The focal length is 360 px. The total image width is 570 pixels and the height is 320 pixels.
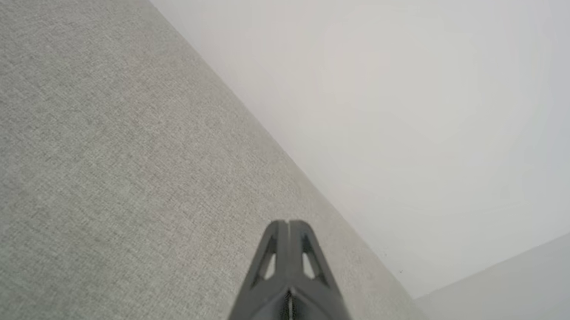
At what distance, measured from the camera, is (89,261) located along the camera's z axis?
0.609 feet

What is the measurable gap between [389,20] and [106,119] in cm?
46.6

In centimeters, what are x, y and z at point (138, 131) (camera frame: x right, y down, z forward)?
(-10.6, -2.1, 26.7)

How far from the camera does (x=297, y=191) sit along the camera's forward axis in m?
0.42

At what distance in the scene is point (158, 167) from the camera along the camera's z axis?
26.1 centimetres

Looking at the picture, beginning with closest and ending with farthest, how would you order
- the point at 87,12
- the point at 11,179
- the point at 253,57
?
the point at 11,179 → the point at 87,12 → the point at 253,57

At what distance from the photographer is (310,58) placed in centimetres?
61.1

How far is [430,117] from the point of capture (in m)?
0.64

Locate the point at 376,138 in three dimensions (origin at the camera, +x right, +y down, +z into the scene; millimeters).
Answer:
(171, -40, 667)

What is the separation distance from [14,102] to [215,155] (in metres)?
0.15

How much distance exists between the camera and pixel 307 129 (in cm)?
67.2

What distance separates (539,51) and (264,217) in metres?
0.52

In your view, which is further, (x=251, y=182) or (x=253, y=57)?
(x=253, y=57)

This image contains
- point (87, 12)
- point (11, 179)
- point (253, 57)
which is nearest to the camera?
point (11, 179)

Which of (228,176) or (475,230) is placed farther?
(475,230)

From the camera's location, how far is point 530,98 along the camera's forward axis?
1.959 feet

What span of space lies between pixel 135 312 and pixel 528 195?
753mm

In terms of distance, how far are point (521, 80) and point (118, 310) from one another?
65.5 centimetres

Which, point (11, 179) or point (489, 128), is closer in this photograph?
point (11, 179)

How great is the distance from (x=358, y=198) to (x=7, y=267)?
0.64m

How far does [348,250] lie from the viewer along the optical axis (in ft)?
1.45

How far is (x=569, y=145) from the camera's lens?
2.073ft

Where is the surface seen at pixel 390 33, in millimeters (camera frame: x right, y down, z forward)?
(169, -202, 576)
